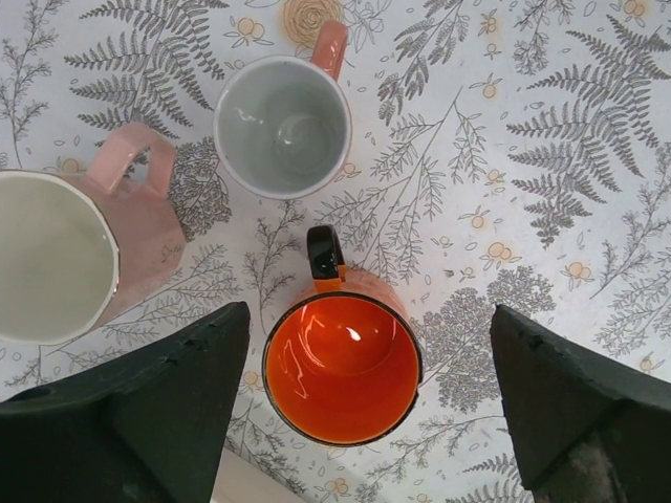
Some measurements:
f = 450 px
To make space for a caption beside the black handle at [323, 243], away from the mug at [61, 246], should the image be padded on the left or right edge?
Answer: Right.
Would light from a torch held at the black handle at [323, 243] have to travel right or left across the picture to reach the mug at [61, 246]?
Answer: Left.
